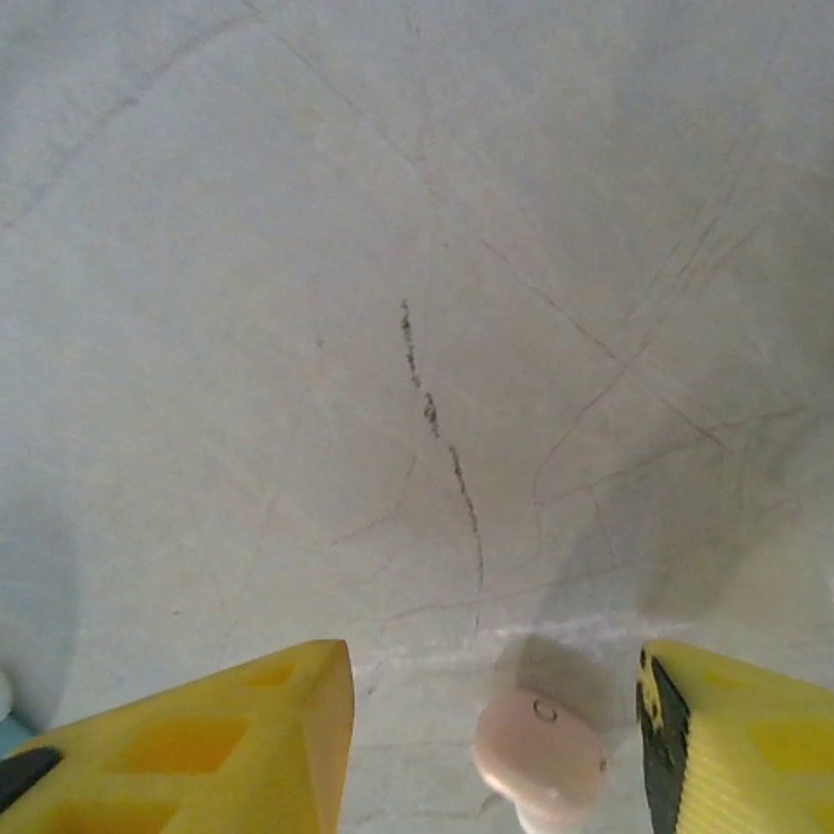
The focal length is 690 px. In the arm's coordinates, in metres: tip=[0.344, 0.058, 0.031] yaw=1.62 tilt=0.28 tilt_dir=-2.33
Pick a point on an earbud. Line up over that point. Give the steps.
Earbud: at (539, 751)
Going straight down, the gripper lands at: (514, 613)
Gap right in the picture ≈ 0.005 m
Gap up in the picture ≈ -0.017 m
Picture right, in the arm's axes = (cos(yaw), sin(yaw)) = (cos(1.62), sin(1.62)) = (-0.049, 0.999)
Picture up, in the arm's axes = (-sin(yaw), cos(yaw)) = (-0.999, -0.049)
Move = gap right * picture right + gap up * picture up = 0.005 * (-0.049, 0.999) + (-0.017) * (-0.999, -0.049) = (0.017, 0.006) m
New position = tip + move = (0.344, 0.058) + (0.017, 0.006) = (0.361, 0.064) m
Distance to move = sqrt(0.017^2 + 0.006^2) = 0.018 m
Lined up to begin with (within 0.02 m)? 0.018 < 0.02, so yes
